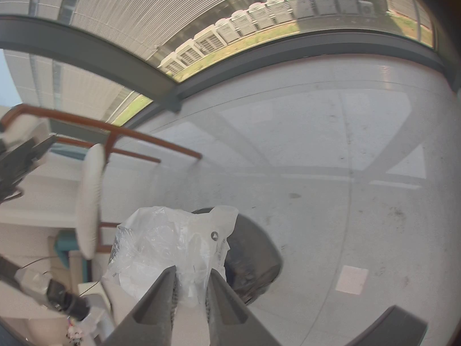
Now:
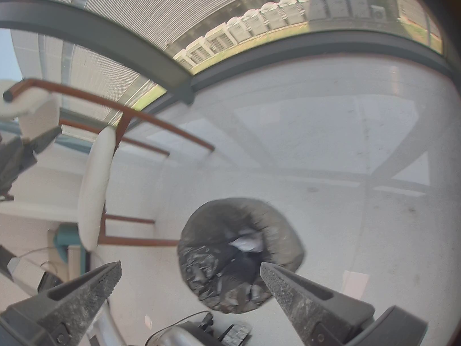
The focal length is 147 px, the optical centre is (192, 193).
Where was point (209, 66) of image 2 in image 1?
[195, 72]
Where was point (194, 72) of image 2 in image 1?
[180, 79]
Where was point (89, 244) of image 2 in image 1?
[88, 253]
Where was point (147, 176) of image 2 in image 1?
[140, 184]
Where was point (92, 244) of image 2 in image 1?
[90, 254]
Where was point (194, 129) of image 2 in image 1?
[183, 137]
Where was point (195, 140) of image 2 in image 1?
[183, 150]
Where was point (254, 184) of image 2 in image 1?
[240, 190]
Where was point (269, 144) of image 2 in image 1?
[253, 151]
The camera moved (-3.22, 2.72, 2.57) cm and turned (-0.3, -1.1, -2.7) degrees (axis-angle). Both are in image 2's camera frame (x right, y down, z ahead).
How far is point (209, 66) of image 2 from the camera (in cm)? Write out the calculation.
Match in image 1: (195, 72)
Lens distortion: too large to triangulate
Depth by eye ~ 65.3 cm
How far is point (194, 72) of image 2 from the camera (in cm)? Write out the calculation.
Match in image 1: (180, 79)
Lens distortion: too large to triangulate
Depth by eye ~ 72.4 cm
